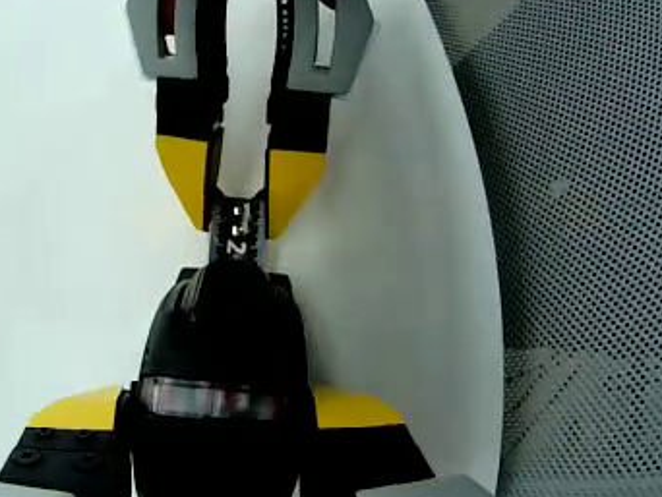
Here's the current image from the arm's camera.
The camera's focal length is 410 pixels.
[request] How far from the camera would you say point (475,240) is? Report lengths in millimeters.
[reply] 206 millimetres
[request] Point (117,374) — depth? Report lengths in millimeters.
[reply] 163 millimetres
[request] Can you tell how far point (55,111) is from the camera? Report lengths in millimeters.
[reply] 189 millimetres
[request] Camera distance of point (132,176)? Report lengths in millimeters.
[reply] 187 millimetres
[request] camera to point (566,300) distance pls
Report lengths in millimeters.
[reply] 207 millimetres
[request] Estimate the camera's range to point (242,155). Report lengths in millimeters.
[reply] 199 millimetres
